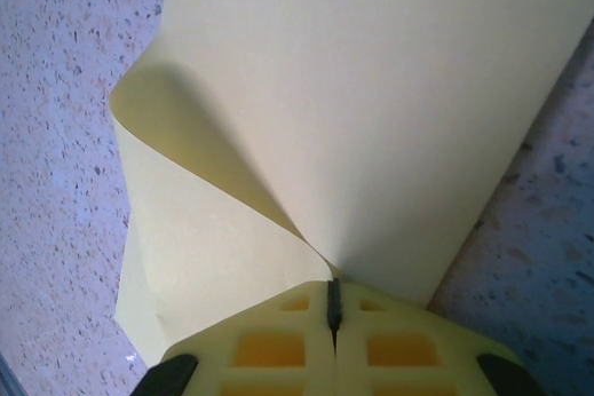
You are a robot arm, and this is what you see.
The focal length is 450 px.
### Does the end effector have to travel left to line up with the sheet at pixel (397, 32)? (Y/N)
N.

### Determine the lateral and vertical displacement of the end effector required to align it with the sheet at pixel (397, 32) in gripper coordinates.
Right 1.0 cm / up 5.5 cm.

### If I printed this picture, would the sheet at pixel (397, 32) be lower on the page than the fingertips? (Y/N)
N.

